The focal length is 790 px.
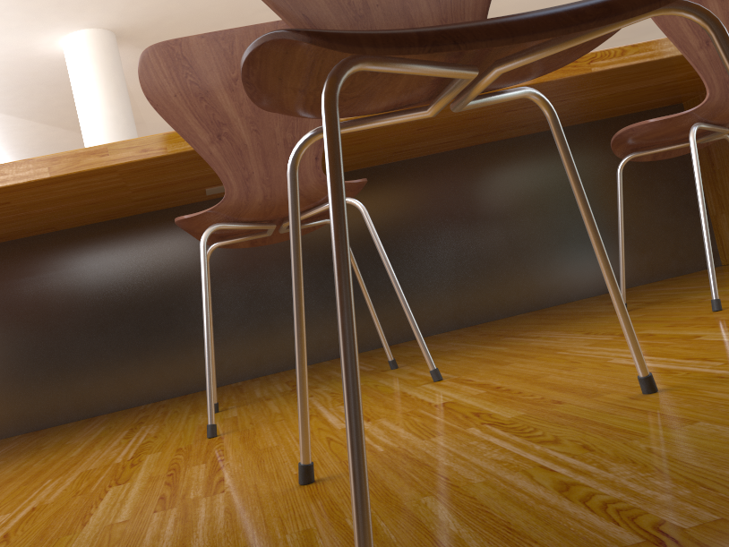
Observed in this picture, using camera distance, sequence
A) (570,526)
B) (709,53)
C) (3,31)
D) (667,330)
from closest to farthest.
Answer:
(570,526)
(667,330)
(709,53)
(3,31)

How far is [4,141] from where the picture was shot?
8582mm

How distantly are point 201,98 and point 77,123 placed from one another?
7753 millimetres

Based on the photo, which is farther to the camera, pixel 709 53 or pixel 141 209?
pixel 141 209

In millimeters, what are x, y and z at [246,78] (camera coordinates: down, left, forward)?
(-171, 103, 692)

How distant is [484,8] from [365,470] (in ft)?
1.89

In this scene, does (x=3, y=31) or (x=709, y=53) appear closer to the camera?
(x=709, y=53)

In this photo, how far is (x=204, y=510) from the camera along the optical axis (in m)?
0.83

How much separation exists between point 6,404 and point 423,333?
1.25 m

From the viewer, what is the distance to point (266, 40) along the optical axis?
1.95 ft

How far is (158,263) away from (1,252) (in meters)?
0.45

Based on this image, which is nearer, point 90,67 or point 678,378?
point 678,378

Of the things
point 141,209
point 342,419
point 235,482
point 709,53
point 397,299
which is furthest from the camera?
point 397,299

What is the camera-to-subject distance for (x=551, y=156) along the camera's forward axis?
259 cm

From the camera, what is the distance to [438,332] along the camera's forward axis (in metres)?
2.49

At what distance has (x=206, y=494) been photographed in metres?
0.91

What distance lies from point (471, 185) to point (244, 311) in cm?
82

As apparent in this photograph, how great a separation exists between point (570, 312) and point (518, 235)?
1.43 feet

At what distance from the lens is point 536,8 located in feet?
26.4

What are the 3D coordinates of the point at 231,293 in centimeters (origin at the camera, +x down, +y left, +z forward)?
(6, 40, 238)

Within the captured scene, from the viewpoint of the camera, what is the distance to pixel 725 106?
161cm

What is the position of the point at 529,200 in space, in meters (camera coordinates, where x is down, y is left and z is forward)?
(-0.24, -0.53, 2.57)

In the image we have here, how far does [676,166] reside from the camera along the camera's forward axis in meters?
2.66
